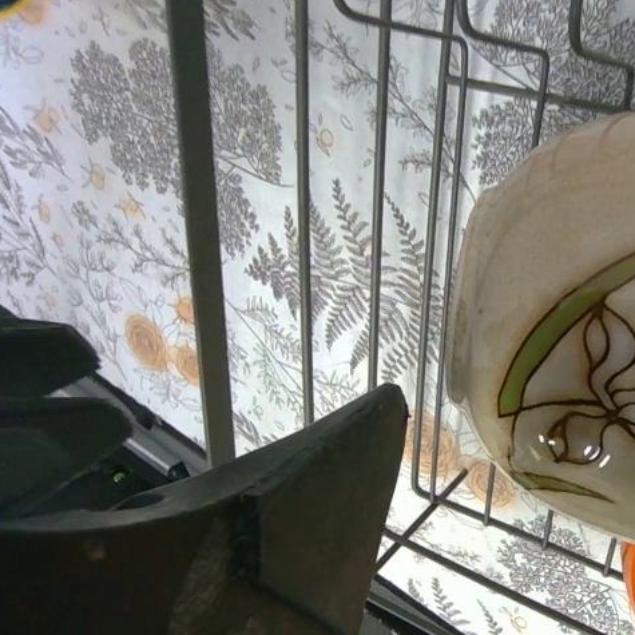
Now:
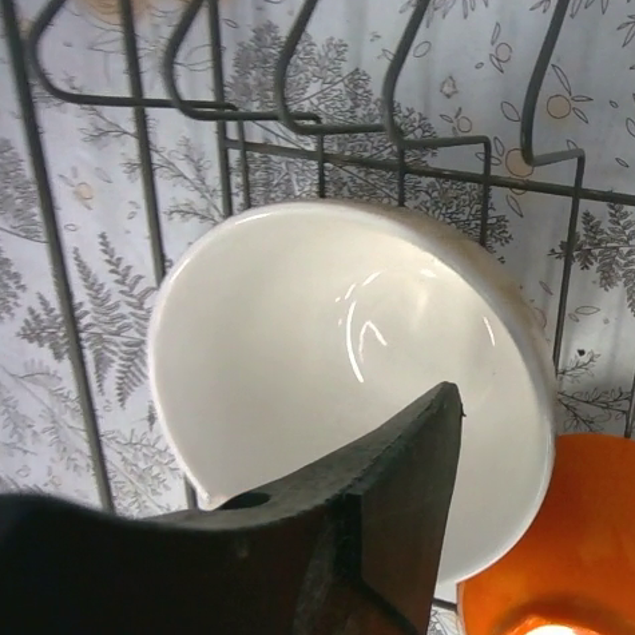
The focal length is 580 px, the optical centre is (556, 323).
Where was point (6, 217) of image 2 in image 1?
[251, 160]
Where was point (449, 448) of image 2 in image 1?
on the gripper
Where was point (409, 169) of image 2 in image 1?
out of view
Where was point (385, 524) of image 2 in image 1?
on the gripper
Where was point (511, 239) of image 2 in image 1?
out of view
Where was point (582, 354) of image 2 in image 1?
out of view
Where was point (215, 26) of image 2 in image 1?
out of view
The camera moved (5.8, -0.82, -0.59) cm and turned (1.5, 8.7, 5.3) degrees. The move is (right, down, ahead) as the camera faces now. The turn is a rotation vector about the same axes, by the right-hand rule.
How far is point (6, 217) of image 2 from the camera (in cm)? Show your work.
In image 1: (251, 160)
Lens distortion: too large to triangulate
Depth by eye ≈ 27.1 cm
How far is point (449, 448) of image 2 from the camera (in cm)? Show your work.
In image 1: it moves with the camera, so can't triangulate
Depth by eye ≈ 13.2 cm
